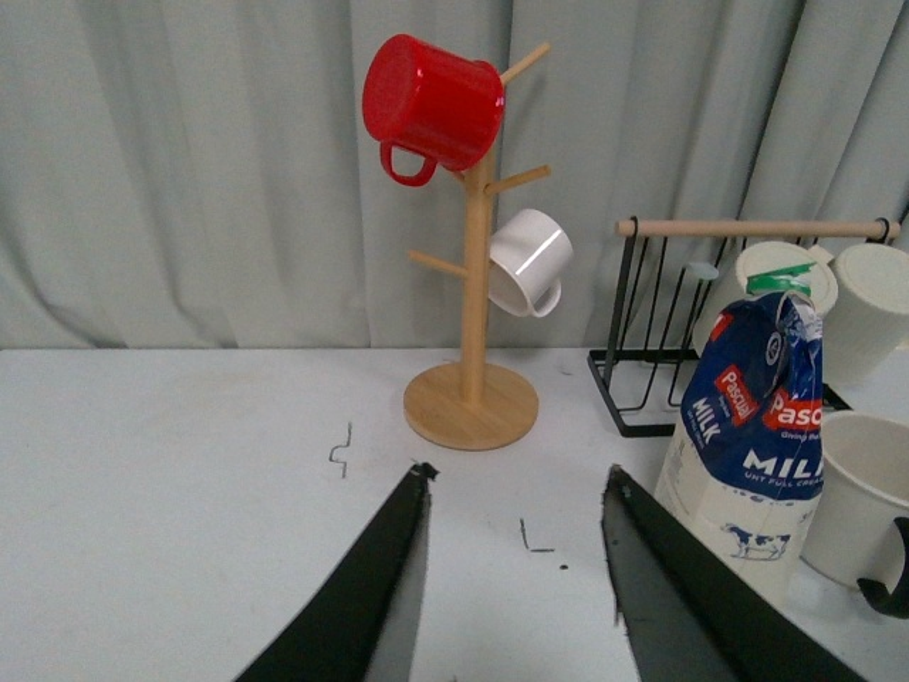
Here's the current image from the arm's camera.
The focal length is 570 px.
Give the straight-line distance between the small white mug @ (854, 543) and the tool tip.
It measures 14.5 inches.

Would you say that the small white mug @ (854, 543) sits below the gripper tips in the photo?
Yes.

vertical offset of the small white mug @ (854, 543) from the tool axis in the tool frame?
Move 8.5 inches down.

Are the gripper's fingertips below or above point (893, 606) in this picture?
The gripper's fingertips appear above point (893, 606) in the picture.

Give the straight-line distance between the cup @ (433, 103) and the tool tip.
It measures 11.4 inches.

